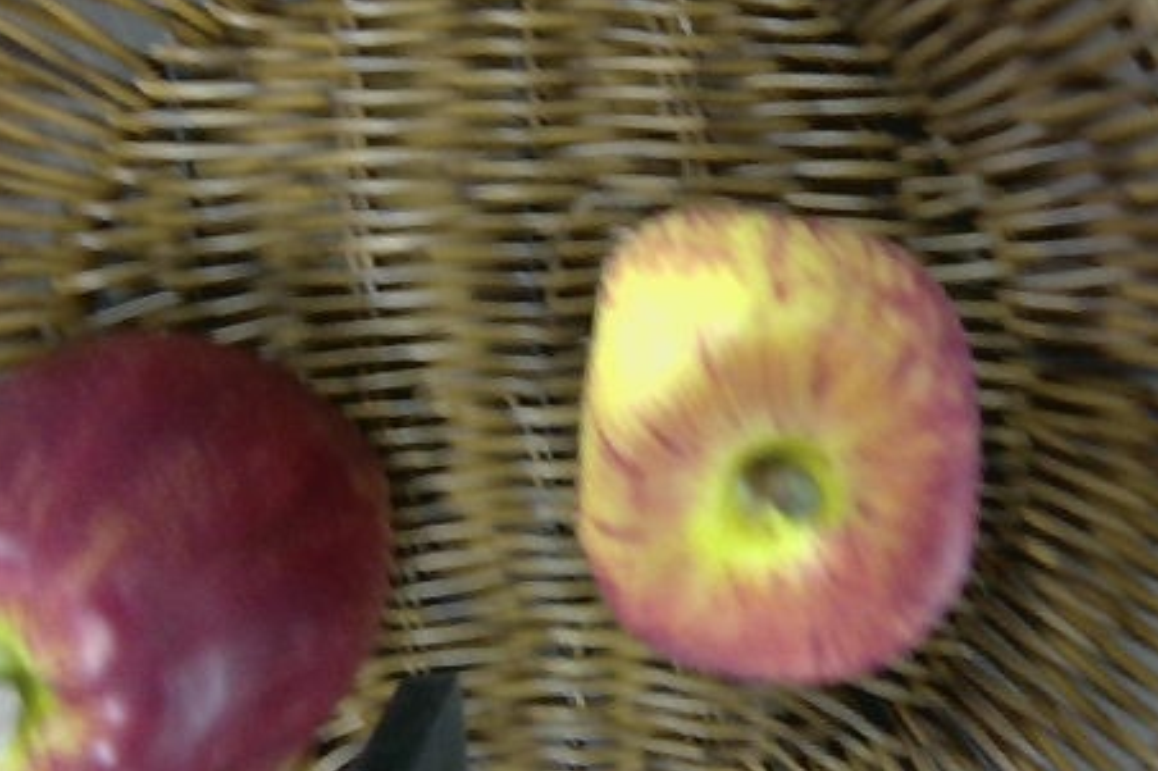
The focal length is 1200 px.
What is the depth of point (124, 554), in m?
0.179
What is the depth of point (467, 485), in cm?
24.0
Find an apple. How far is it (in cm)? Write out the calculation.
Location: (780, 449)
Endpoints: (764, 679), (797, 219)
Size in pixels = √((797 - 764)² + (679 - 219)²) = 461 px
Real size ≈ 7.4 cm
Depth = focal length × real size / size in pixels = 1200 × 7.4 / 461 = 19.3 cm
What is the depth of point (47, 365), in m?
0.197
